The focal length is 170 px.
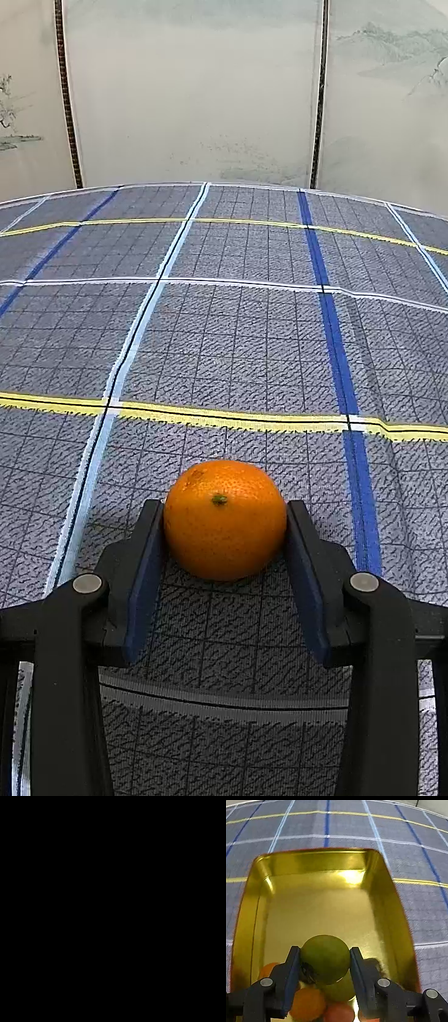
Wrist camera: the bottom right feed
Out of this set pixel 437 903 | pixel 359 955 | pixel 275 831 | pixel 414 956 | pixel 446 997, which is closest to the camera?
pixel 359 955

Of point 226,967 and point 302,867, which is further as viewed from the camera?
point 302,867

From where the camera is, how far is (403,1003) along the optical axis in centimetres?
6.2

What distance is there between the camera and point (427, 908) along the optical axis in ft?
0.754

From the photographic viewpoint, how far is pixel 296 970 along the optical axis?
96 mm

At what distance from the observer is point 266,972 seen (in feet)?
0.490

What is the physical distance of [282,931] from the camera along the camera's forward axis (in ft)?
0.649

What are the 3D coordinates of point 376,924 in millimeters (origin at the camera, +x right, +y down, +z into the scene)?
(52, 18, 211)

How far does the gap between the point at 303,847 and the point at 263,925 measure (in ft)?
0.528

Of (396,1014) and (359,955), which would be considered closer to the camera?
(396,1014)

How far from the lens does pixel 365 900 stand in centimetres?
22.8

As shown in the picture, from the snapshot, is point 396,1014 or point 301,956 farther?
point 301,956

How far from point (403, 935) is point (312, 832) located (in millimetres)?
260

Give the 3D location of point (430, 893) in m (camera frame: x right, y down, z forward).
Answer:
(0.159, -0.029, 0.245)

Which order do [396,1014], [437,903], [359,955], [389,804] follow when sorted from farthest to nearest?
[389,804] → [437,903] → [359,955] → [396,1014]

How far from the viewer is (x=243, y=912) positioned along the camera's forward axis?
163 mm

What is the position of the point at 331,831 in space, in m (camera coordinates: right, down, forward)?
(-0.010, -0.162, 0.308)

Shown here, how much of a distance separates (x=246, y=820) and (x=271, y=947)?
0.355m

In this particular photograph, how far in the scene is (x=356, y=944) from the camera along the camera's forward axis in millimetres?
197

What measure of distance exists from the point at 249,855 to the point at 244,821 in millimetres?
158

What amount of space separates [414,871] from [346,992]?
0.232 meters

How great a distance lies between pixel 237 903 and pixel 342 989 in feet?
0.622

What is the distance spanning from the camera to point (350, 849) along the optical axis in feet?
0.696
